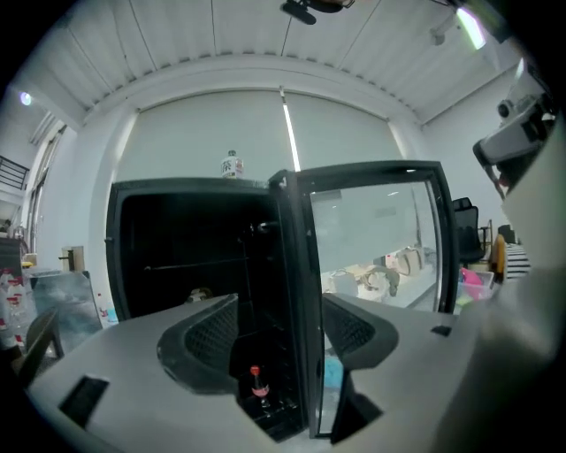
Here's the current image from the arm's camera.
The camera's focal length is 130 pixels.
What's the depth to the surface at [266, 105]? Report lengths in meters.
Estimated at 1.113 meters.
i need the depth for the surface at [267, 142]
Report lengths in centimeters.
It's about 106.5 centimeters away.
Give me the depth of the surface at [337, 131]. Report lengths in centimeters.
It's roughly 123.5 centimeters from the lens.
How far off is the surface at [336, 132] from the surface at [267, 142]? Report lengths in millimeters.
The distance is about 804 millimeters.
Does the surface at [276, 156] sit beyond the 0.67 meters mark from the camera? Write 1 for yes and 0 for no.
1
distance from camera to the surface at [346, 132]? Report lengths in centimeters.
It's 126.3 centimeters away.
